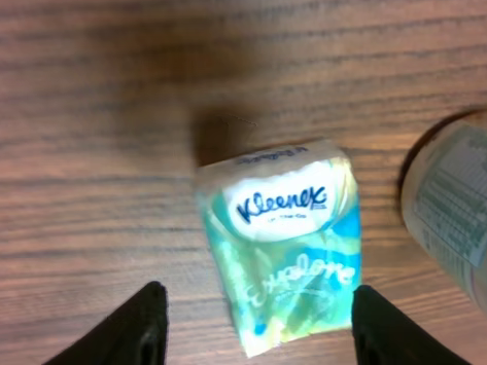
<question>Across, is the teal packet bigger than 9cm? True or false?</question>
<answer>False.</answer>
